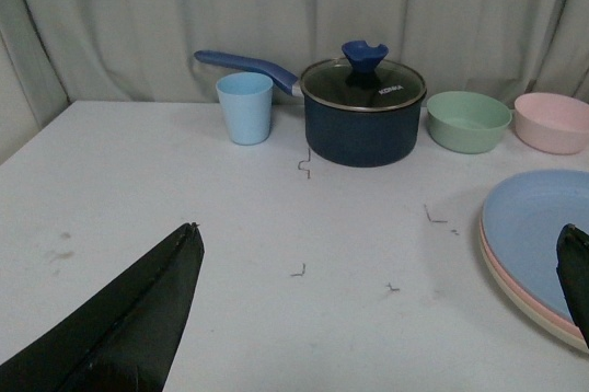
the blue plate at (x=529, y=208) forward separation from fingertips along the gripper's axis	29.8 centimeters
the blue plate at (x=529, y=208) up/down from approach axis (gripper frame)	down: 24.0 centimeters
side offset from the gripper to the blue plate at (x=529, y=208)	right: 21.1 centimeters
